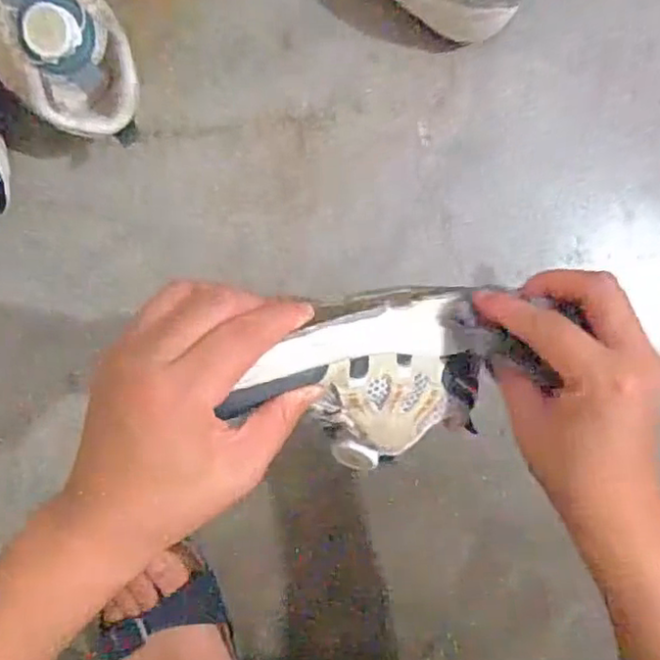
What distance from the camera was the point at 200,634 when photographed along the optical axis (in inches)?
19.25

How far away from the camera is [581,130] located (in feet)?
1.796

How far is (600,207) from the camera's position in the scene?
551mm

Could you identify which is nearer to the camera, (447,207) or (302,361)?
(302,361)

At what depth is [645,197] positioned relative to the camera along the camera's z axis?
1.814ft

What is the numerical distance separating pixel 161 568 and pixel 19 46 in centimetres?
36.8

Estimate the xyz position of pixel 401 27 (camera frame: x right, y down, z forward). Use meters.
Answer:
(0.053, -0.220, 0.514)

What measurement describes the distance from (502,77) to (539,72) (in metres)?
0.030

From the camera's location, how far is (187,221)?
0.518 metres

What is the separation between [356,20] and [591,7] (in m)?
0.183

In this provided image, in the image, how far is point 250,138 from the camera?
0.515 metres

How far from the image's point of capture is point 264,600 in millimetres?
505

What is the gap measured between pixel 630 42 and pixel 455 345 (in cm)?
34.6

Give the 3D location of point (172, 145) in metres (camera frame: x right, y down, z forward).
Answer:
(-0.119, -0.135, 0.507)

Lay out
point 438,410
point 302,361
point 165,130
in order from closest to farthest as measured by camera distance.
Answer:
point 302,361, point 438,410, point 165,130

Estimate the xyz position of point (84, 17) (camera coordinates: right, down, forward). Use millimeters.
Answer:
(-138, -172, 384)

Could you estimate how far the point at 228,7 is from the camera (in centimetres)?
51.6

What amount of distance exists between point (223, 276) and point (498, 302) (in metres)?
0.261

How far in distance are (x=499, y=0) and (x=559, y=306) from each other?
258 millimetres

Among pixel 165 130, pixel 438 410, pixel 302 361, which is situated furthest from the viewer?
pixel 165 130

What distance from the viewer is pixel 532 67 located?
1.770ft

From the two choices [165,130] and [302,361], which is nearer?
[302,361]
